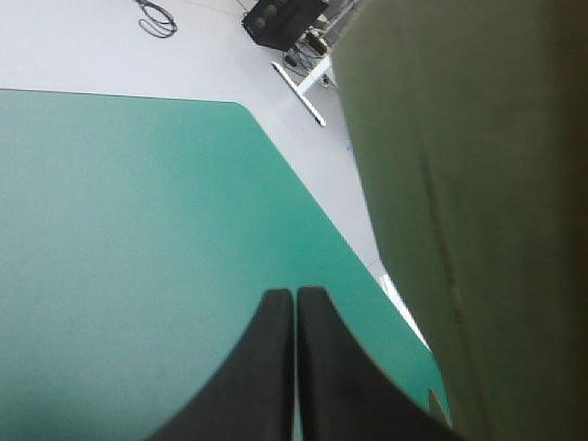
From the viewpoint of this photo, the spot at pixel x=205, y=70 is 2.49 metres away.
Looking through the camera, the spot at pixel x=43, y=206 is about 0.47 metres away.
Given the spot at pixel x=188, y=48 and the spot at pixel x=263, y=56, the farther one from the lens is the spot at pixel x=263, y=56.
In terms of distance to the camera, between the spot at pixel x=271, y=51 and the spot at pixel x=98, y=296 the larger belongs to the spot at pixel x=271, y=51.
Straight-line distance, the spot at pixel x=263, y=56 to the spot at pixel x=188, y=48: 0.72 metres.
